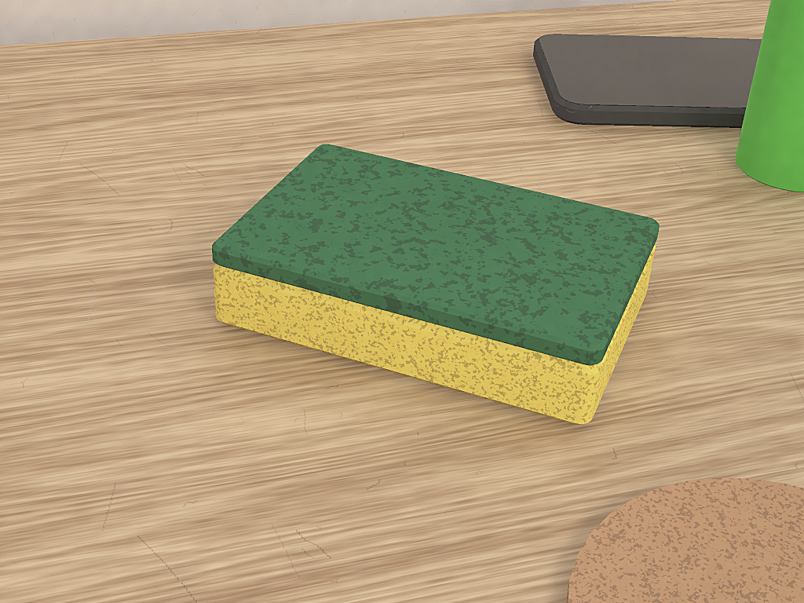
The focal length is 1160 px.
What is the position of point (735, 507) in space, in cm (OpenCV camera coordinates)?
(7.6, 4.7, 26.5)

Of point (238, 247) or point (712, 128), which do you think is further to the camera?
point (712, 128)

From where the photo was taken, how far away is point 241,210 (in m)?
0.375

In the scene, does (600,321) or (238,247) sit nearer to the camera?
(600,321)

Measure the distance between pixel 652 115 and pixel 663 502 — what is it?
0.689 feet

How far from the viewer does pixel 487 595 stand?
0.805 feet

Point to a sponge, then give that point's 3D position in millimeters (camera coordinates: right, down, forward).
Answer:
(440, 278), at (10, -6, 299)

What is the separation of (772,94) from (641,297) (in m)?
0.108

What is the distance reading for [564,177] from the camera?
0.403m

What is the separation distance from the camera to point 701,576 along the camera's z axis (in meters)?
0.247

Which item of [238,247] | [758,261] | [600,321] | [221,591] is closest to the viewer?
[221,591]

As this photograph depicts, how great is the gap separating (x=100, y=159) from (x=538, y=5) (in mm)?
254

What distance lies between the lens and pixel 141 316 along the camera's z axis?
324 mm

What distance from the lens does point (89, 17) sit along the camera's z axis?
503mm

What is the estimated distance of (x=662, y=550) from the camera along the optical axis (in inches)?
9.95

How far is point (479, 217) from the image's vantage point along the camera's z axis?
1.071 ft

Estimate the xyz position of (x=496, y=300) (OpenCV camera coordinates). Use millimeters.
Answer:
(24, 0, 292)

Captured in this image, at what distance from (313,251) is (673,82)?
210mm
